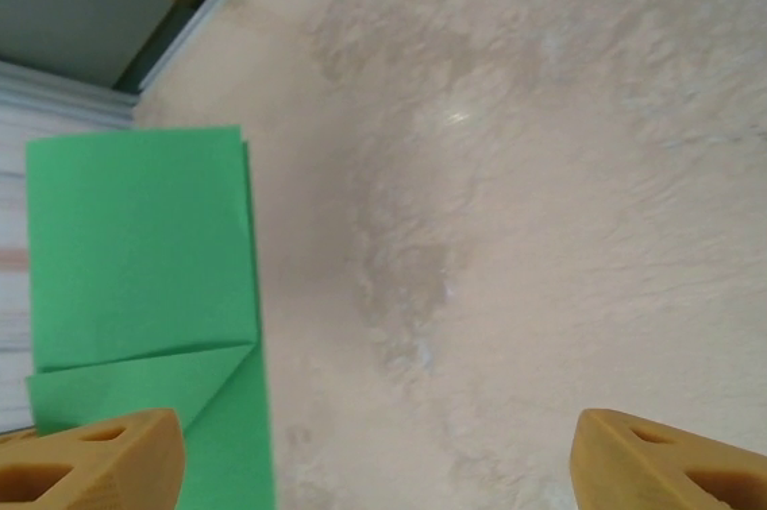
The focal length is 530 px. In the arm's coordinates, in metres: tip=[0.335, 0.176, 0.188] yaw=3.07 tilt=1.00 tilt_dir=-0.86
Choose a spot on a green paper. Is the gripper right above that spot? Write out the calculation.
Green paper: at (147, 298)
Going straight down, the gripper lands at: (710, 379)
Offset right in the image ≈ -0.166 m
Offset up in the image ≈ 0.032 m
Image right, in the arm's axes = (cos(yaw), sin(yaw)) = (cos(3.07), sin(3.07)) = (-0.997, 0.072)
Image up, in the arm's axes = (-sin(yaw), cos(yaw)) = (-0.072, -0.997)
Move = offset right * image right + offset up * image up = -0.166 * (-0.997, 0.072) + 0.032 * (-0.072, -0.997) = (0.163, -0.044) m
New position = tip + move = (0.335, 0.176) + (0.163, -0.044) = (0.498, 0.132) m
Length of the move = sqrt(0.163^2 + (-0.044)^2) = 0.169 m
Lined up (within 0.02 m)? 0.169 >= 0.02, so no
